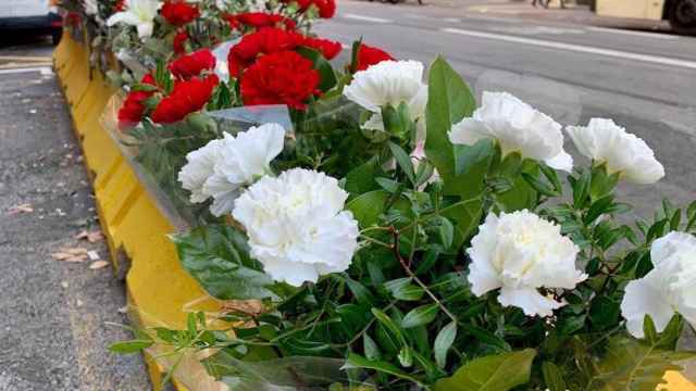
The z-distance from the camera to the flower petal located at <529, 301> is 29 in.
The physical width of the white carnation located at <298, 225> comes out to 3 in.
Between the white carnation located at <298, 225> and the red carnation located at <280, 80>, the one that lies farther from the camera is the red carnation.
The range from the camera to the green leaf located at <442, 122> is 34 in.
